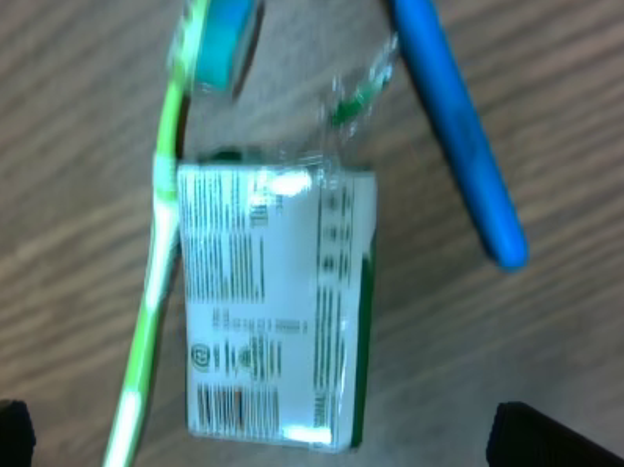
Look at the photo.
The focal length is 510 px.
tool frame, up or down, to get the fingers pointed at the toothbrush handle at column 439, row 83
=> It's up.
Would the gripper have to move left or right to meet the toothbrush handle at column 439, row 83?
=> right
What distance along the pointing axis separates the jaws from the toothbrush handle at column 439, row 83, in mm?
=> Estimated 82 mm.
